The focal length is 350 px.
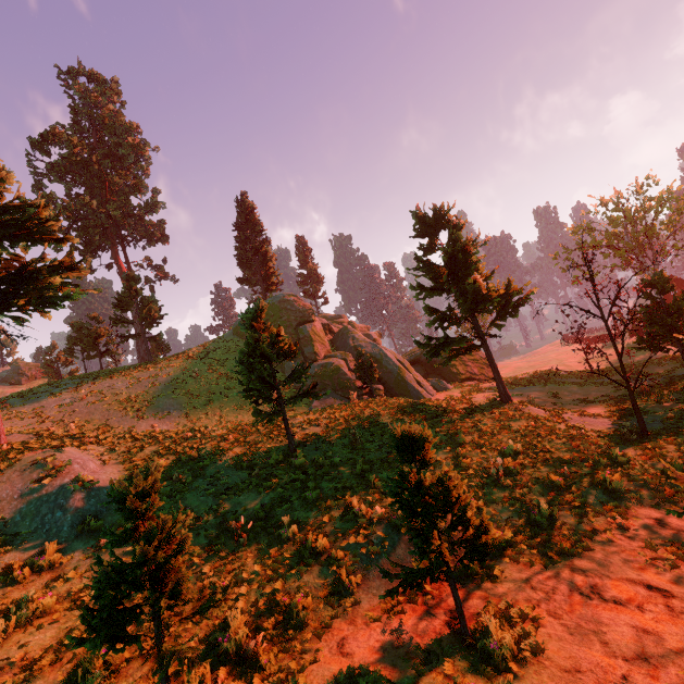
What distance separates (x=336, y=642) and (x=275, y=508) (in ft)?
14.9

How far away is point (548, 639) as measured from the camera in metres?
5.53

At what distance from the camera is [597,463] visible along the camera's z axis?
36.0 ft

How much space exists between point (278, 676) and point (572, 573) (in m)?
5.94

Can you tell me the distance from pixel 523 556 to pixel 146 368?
95.4 ft

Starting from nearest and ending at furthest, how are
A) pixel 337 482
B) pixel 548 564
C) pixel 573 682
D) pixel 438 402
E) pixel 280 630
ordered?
pixel 573 682 < pixel 280 630 < pixel 548 564 < pixel 337 482 < pixel 438 402

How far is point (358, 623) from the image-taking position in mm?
6737

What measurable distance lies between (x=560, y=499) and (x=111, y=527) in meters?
12.5

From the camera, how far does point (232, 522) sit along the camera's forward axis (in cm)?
916

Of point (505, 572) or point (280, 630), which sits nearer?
point (280, 630)

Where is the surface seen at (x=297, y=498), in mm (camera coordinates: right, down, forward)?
(-1338, 4730, 10479)

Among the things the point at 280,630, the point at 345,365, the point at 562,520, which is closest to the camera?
the point at 280,630

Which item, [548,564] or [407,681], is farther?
[548,564]

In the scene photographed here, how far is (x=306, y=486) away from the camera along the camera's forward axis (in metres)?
10.8

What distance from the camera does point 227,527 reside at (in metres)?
9.68

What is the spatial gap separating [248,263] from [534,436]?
1329 inches

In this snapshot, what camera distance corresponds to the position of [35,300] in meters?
14.1

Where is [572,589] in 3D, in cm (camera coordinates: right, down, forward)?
(440, 473, 660)

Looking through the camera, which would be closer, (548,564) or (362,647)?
(362,647)

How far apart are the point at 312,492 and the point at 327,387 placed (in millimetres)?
15752

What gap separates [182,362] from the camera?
28783 mm

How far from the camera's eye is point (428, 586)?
24.1ft

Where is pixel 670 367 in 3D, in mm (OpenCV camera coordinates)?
(22898, 1771, 24126)
